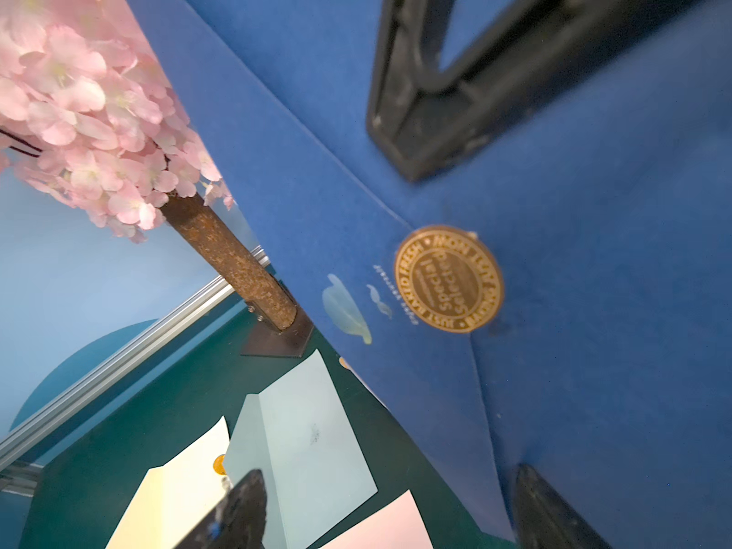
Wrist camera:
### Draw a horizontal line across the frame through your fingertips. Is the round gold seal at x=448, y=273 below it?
No.

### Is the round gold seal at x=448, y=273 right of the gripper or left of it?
Right, that's it.

